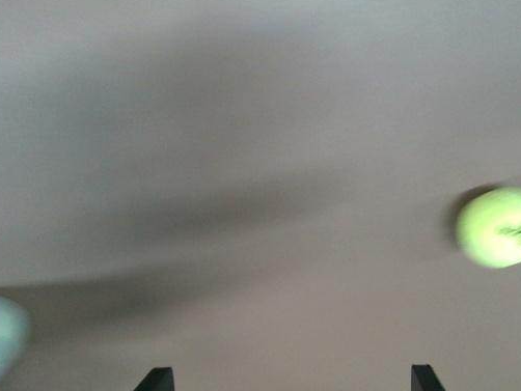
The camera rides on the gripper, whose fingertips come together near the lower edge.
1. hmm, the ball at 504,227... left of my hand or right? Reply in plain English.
The side of the gripper that the ball at 504,227 is on is the right.
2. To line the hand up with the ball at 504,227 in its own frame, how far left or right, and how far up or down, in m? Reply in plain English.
In the end effector's frame, pointing the fingers straight at the ball at 504,227 calls for a shift of 0.162 meters to the right and 0.040 meters up.
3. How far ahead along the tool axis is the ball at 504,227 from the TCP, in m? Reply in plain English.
The along-axis distance from the fingertips to the ball at 504,227 works out to 0.164 meters.
